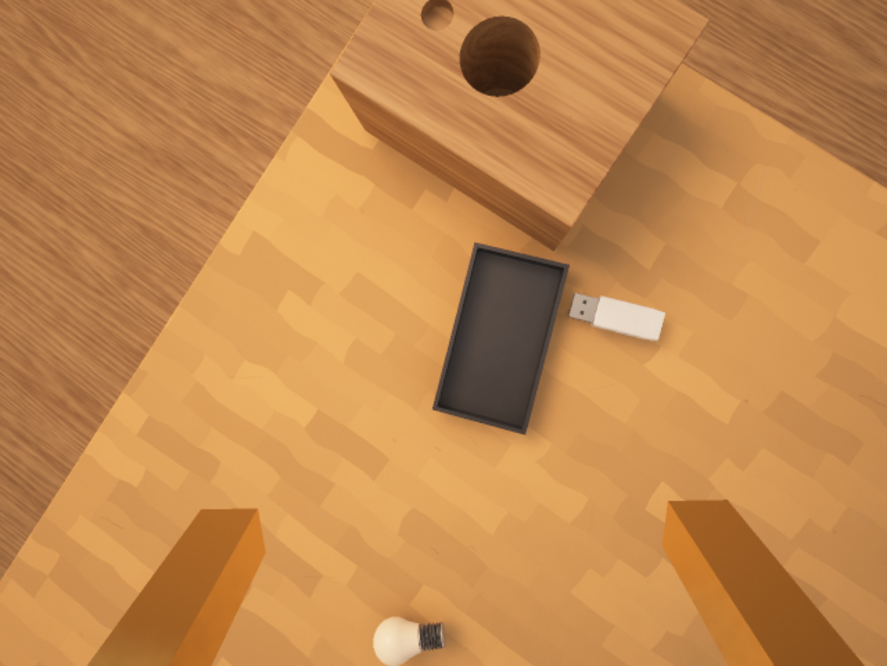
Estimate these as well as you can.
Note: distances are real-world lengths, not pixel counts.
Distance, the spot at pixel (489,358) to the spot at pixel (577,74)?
13.1 centimetres
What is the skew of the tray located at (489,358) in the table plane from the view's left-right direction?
76°
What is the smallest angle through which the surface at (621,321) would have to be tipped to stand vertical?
90°
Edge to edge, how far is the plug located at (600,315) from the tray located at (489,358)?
0.6 centimetres
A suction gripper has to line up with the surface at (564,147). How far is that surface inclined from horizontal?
0°
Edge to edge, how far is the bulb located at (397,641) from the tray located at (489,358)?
10.1 centimetres
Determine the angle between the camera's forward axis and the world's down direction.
6°
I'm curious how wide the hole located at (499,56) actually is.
3.2 centimetres
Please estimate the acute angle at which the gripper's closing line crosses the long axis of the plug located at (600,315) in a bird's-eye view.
16°
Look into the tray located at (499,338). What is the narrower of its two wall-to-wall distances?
4.3 centimetres
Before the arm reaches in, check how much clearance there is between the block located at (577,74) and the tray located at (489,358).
0.7 centimetres
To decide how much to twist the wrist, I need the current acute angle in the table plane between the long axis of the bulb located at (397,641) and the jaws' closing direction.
8°
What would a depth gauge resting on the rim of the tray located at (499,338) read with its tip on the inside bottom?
1.0 centimetres
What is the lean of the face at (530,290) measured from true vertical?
90°
